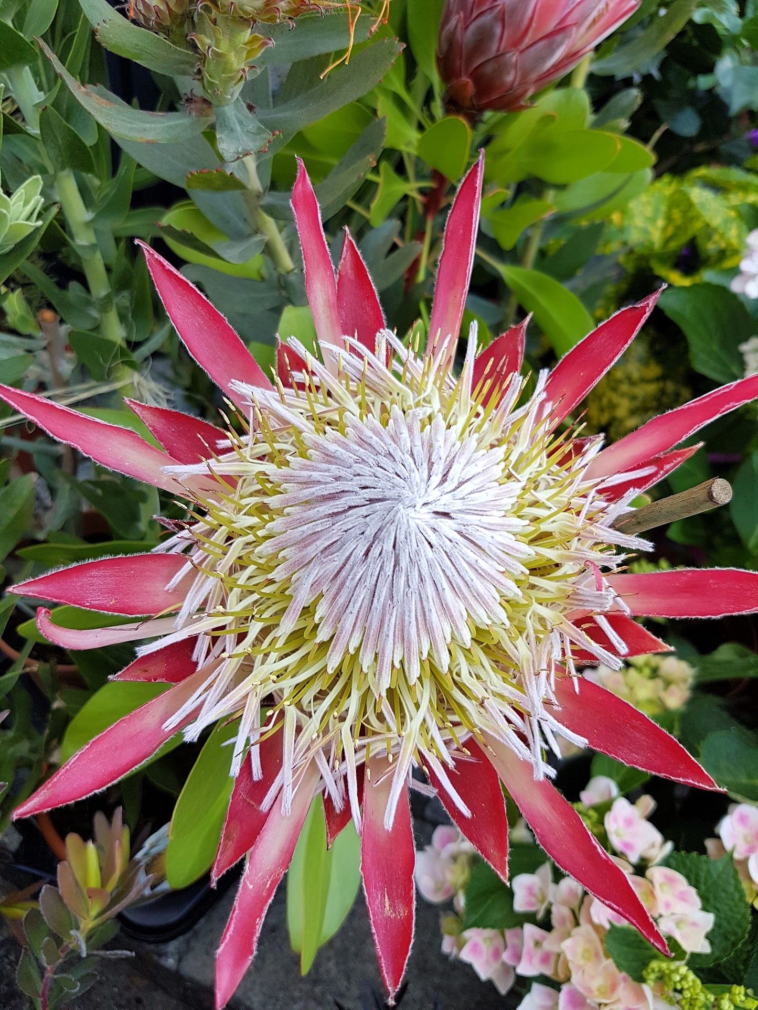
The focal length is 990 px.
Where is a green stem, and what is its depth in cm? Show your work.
Position in the image: (88, 254)
Edges: (64, 169), (118, 342)
Span in the image = √((118 − 64)² + (342 − 169)²) = 181 px
True span ≈ 6.9 cm
Distance from the camera = focal length × true span ÷ span in the image = 990 × 6.9 ÷ 181 = 37.7 cm
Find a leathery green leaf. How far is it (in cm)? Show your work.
Position in the image: (321, 885)
Edges: (303, 974), (319, 796)
Span in the image = √((319 − 303)² + (974 − 796)²) = 179 px
True span ≈ 6.3 cm
Distance from the camera = focal length × true span ÷ span in the image = 990 × 6.3 ÷ 179 = 34.8 cm
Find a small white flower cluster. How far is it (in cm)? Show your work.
Position in the image: (568, 915)
Edges: (444, 930), (698, 903)
Span in the image = √((698 − 444)² + (930 − 903)²) = 255 px
True span ≈ 9.7 cm
Distance from the camera = focal length × true span ÷ span in the image = 990 × 9.7 ÷ 255 = 37.7 cm
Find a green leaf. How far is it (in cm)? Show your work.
Position in the image: (200, 810)
Edges: (178, 887), (226, 723)
Span in the image = √((226 − 178)² + (887 − 723)²) = 171 px
True span ≈ 5.7 cm
Distance from the camera = focal length × true span ÷ span in the image = 990 × 5.7 ÷ 171 = 33.0 cm
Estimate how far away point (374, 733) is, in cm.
31.5
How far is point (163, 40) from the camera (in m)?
0.270
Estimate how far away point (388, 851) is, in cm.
29.5
